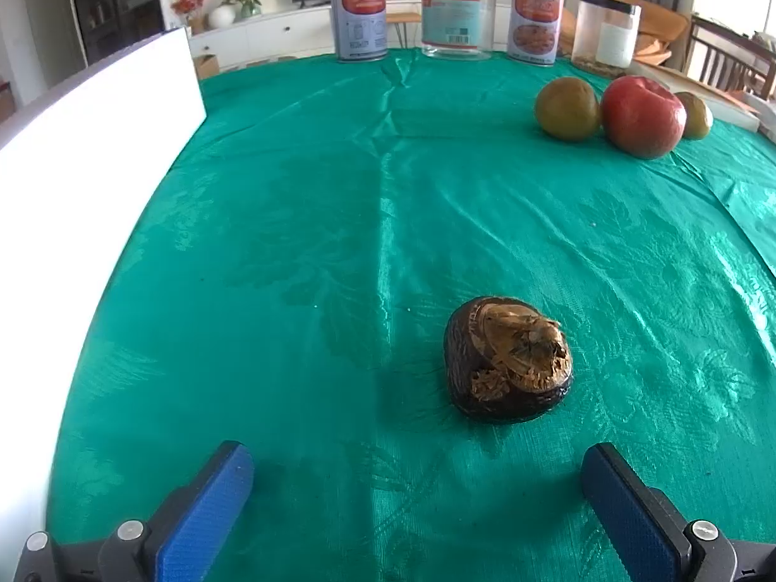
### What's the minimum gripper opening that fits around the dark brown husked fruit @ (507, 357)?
Around 3.8 centimeters across.

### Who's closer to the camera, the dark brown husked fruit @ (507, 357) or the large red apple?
Should be the dark brown husked fruit.

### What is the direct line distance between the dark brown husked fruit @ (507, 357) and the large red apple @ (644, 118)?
approx 22.5 centimeters

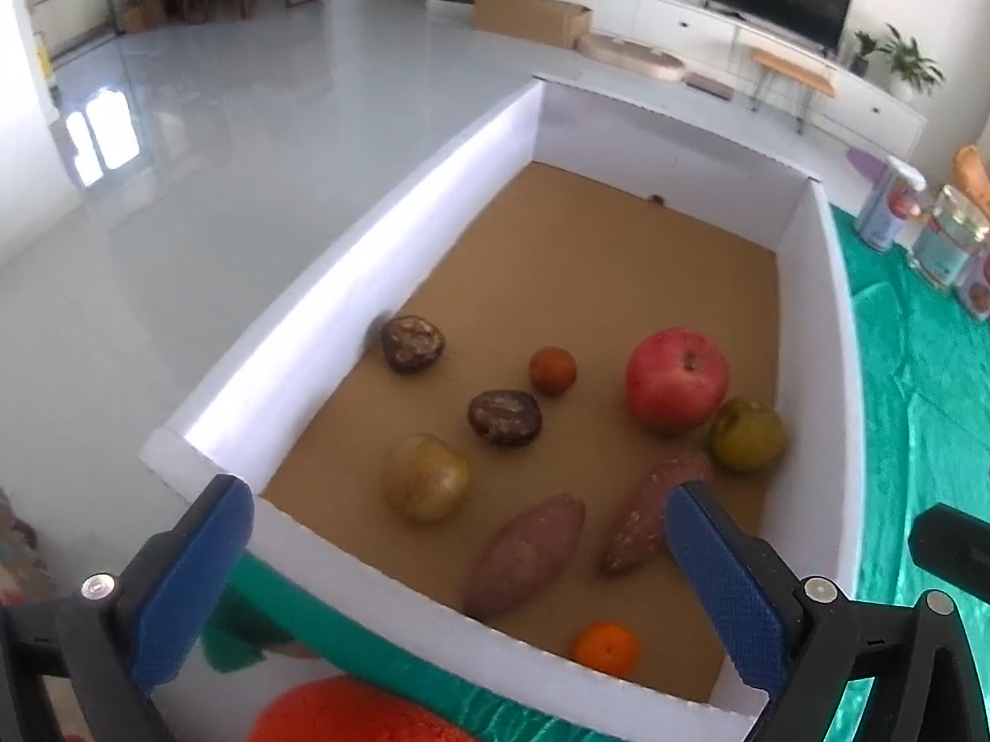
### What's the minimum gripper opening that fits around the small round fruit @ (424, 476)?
Around 4.7 centimeters across.

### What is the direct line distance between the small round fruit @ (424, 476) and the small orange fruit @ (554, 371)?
approx 11.4 centimeters

